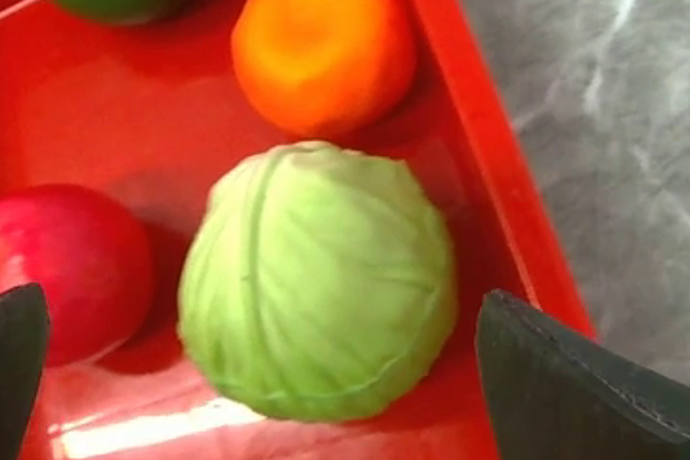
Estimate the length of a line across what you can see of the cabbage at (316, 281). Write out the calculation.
Real span ≈ 9.1 cm
Endpoints: (182, 281), (455, 281)
Span in pixels = 455 - 182 = 273 px
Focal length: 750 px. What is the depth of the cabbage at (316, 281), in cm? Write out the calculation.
Depth = focal length * real span / span in pixels = 750 * 9.1 / 273 = 25.0 cm
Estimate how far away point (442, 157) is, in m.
0.311
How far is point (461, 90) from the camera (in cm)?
24.0
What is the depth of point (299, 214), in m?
0.237
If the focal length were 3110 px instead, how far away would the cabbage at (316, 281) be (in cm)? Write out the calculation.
Depth = focal length * real span / span in pixels = 3110 * 9.1 / 273 = 103.7 cm
